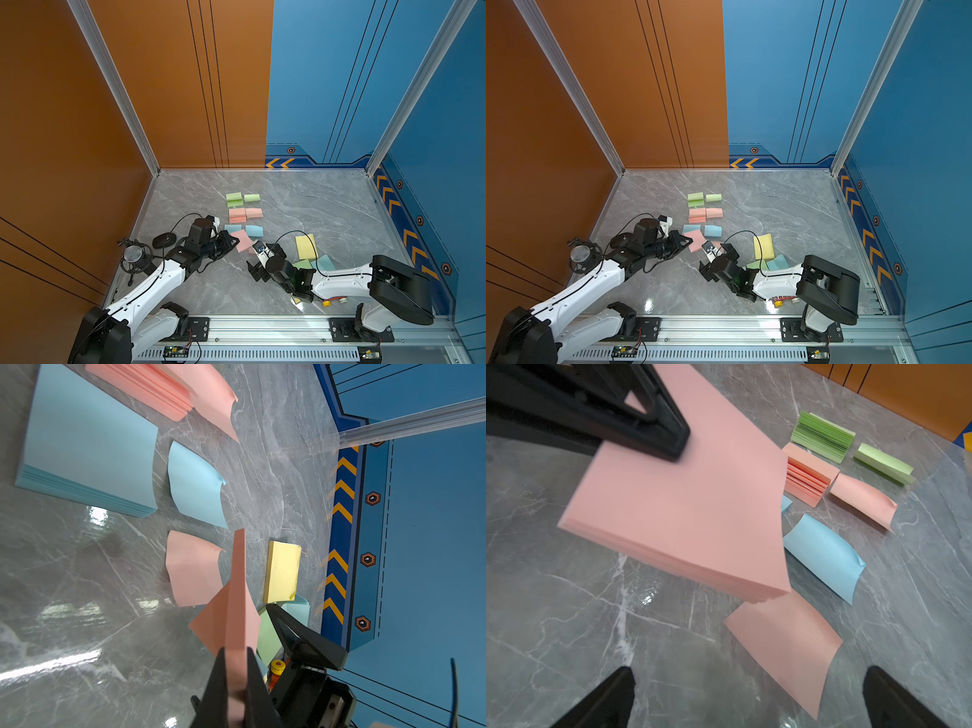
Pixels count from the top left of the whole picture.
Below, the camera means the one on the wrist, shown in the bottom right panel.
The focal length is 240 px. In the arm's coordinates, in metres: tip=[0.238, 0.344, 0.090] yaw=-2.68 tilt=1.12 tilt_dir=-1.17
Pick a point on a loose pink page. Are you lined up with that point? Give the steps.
Loose pink page: at (784, 648)
Spot straight below the gripper: (735, 700)
Gap right in the image: about 0.036 m
Gap up in the image: about 0.032 m
Image right, in the arm's axes = (cos(yaw), sin(yaw)) = (cos(-2.68), sin(-2.68)) = (-0.895, -0.445)
Image up, in the arm's axes = (-sin(yaw), cos(yaw)) = (0.445, -0.895)
Move = gap right * image right + gap up * image up = 0.036 * (-0.895, -0.445) + 0.032 * (0.445, -0.895) = (-0.018, -0.045) m
New position = tip + move = (0.238, 0.344) + (-0.018, -0.045) = (0.220, 0.299) m
Length of the move = sqrt((-0.018)^2 + (-0.045)^2) = 0.048 m
Lined up (within 0.02 m)? 0.048 >= 0.02, so no
